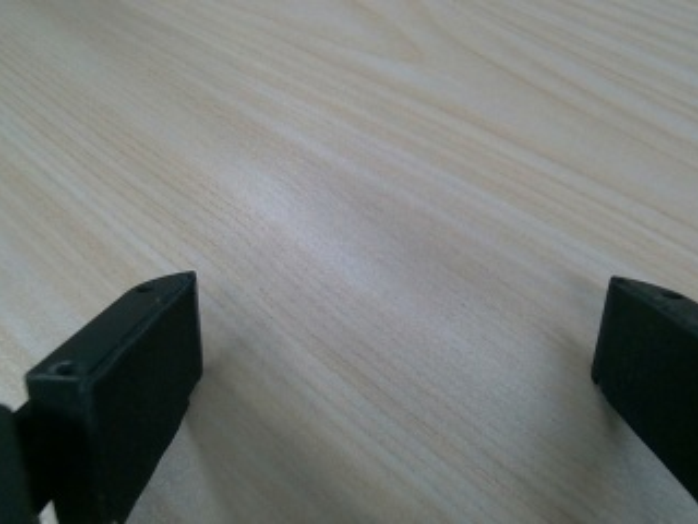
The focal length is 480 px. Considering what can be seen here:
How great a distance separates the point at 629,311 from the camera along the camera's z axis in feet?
0.26

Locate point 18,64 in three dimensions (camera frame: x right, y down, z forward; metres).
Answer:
(-0.104, -0.062, 0.148)

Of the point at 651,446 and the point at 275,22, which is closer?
the point at 651,446

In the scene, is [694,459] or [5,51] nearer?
[694,459]

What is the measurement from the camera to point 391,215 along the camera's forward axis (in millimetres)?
121

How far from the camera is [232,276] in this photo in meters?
0.11

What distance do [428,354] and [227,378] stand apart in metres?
0.04

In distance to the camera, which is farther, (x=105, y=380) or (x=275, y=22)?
(x=275, y=22)

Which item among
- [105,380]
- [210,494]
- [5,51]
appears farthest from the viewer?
[5,51]

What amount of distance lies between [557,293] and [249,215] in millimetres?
78

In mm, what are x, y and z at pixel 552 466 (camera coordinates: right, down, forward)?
(41, 41, 94)

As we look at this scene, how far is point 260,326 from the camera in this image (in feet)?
0.35

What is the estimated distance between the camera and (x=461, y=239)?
0.12m

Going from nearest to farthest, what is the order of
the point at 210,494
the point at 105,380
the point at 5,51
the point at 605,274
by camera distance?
the point at 105,380
the point at 210,494
the point at 605,274
the point at 5,51

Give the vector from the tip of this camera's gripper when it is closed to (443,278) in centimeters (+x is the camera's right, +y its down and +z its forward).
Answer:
(1.3, -0.3, 0.1)

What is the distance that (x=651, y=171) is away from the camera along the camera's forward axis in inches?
5.03

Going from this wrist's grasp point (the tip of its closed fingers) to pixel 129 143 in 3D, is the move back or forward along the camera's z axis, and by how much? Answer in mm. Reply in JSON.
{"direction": "forward", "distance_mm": 21}

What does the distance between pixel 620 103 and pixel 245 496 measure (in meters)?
0.14

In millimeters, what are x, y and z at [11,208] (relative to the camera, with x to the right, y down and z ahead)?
(-88, -14, 123)

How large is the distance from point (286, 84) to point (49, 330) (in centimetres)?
9.3

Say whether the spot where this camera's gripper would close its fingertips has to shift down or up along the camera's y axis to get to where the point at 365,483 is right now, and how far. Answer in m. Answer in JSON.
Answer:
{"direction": "down", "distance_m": 0.037}

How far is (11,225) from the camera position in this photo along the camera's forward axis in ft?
0.40

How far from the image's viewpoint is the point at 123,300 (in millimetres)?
75

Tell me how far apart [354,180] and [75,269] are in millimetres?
73

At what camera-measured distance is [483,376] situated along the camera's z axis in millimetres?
102

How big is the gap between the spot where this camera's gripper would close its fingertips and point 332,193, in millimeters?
31
